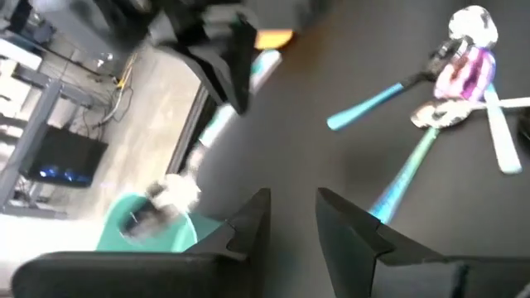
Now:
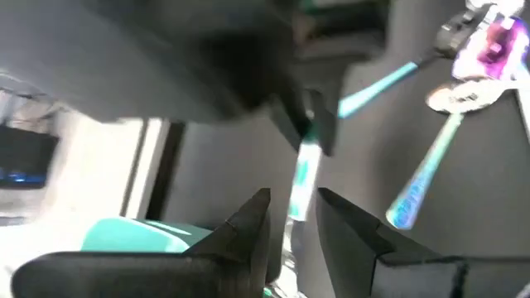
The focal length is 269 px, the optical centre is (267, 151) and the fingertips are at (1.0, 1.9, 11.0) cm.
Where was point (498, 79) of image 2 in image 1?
[470, 100]
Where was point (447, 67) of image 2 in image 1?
[429, 89]
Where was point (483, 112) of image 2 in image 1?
[457, 129]
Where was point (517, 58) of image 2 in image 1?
[484, 83]
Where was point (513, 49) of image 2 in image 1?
[481, 75]
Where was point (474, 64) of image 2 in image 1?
[450, 86]
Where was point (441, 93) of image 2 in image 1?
[423, 111]
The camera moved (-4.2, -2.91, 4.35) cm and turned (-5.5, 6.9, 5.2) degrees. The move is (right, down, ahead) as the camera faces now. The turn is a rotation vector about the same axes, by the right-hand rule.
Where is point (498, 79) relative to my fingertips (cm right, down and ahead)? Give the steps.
In image 1: (470, 100)
Lens distortion: small
Corrected for the turn = (470, 100) rotated by (5.5, -6.9, -5.2) degrees = (421, 62)
Shift in x = 421 - 498 = -77 px
Pixels from centre = 421 - 267 = 154 px
Depth = (focal length * move right - pixels from centre * move ahead) / shift = (269 * (-4.2) - 154 * 4.35) / (-77) = (-1129.8 - 669.9) / (-77) = -1799.7 / (-77) = 23.4 cm
Right of the camera ≈ 20.4 cm
Down from the camera ≈ -6.3 cm
Offset = (right, down, depth) - fingertips = (20.4, -6.3, 23.4) - (1.0, 1.9, 11.0) = (19.4, -8.2, 12.4) cm
If I closed now, would that point be between the fingertips? no
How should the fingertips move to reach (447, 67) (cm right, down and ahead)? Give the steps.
In image 1: (429, 89)
Lens distortion: small
Corrected for the turn = (429, 89) rotated by (5.5, -6.9, -5.2) degrees = (384, 53)
Shift in x = 384 - 447 = -63 px
Pixels from centre = 384 - 267 = 117 px
Depth = (focal length * move right - pixels from centre * move ahead) / shift = (269 * (-4.2) - 117 * 4.35) / (-63) = (-1129.8 - 508.95) / (-63) = -1638.75 / (-63) = 26.0 cm
Right of the camera ≈ 17.6 cm
Down from the camera ≈ -8.3 cm
Offset = (right, down, depth) - fingertips = (17.6, -8.3, 26.0) - (1.0, 1.9, 11.0) = (16.6, -10.2, 15.0) cm
If I closed now, would that point be between the fingertips? no
